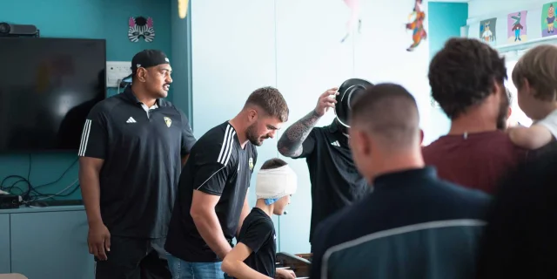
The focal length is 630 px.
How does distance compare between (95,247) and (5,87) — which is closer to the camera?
(95,247)

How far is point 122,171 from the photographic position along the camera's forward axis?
307cm

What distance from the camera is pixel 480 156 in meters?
1.36

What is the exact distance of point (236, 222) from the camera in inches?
105

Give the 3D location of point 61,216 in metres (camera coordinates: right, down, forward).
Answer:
(-1.29, 0.46, 3.75)

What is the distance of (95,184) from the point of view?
3021 mm

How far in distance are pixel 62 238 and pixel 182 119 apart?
1128mm

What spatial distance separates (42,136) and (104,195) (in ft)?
4.00

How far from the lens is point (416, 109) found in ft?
3.86

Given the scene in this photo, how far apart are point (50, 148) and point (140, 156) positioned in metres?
1.27

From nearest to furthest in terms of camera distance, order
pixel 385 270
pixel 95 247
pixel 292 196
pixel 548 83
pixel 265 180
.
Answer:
pixel 385 270, pixel 548 83, pixel 265 180, pixel 95 247, pixel 292 196

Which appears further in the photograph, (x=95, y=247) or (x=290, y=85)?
(x=290, y=85)

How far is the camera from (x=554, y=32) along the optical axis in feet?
14.9

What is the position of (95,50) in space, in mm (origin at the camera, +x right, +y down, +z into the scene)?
(-1195, -582, 4129)

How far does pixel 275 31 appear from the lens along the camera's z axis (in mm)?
3820

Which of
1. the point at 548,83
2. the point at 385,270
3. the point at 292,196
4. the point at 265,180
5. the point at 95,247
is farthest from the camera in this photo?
the point at 292,196

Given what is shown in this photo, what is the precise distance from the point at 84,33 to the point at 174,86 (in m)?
0.69

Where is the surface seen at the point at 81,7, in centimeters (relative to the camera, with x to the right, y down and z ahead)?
(-133, -89, 426)

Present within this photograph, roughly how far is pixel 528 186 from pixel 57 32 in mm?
4225

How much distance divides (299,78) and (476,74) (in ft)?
8.03

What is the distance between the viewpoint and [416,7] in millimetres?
4066

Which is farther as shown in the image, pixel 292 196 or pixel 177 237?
pixel 292 196

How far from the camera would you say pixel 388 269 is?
1028mm
